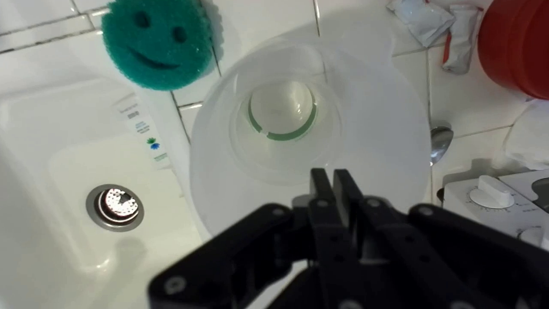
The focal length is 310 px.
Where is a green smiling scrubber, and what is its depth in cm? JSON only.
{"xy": [157, 31], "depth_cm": 28.4}
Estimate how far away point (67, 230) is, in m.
0.633
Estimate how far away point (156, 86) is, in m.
0.299
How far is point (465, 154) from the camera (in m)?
0.388
